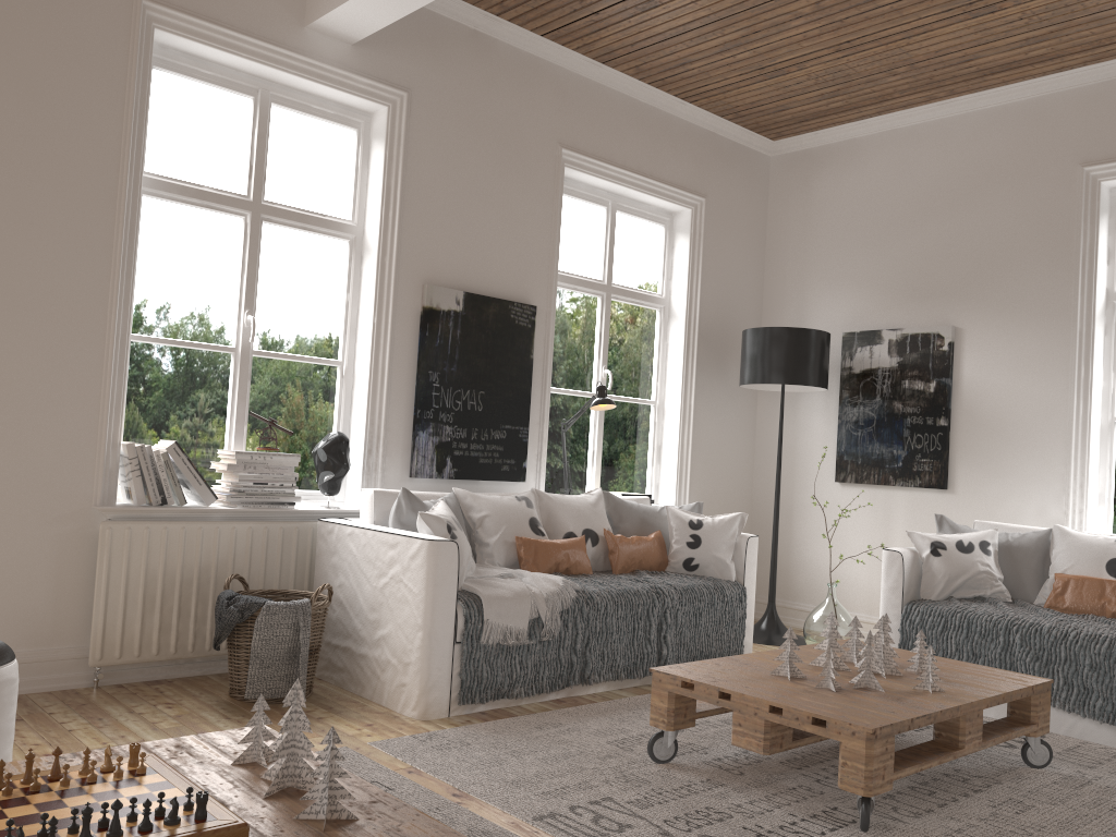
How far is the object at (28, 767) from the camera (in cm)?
167.2
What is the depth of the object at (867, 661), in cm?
300.3
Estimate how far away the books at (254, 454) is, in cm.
406.6
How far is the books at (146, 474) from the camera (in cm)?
375.3
